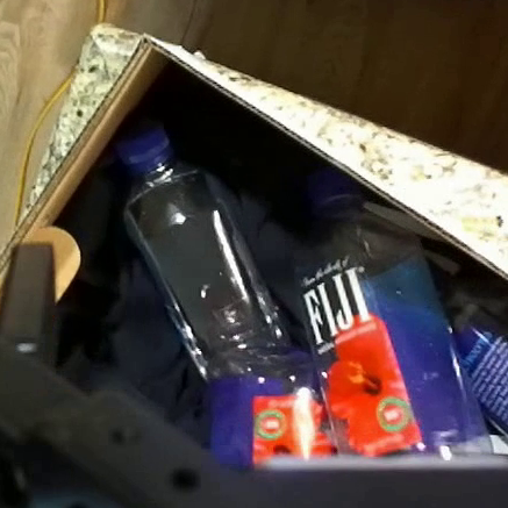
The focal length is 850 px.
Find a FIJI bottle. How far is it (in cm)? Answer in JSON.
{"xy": [371, 333], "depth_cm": 43.1}
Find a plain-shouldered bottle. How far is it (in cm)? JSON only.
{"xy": [204, 265], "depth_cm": 50.5}
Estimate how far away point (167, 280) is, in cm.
51.0
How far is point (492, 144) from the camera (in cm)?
142.2
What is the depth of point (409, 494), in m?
0.093
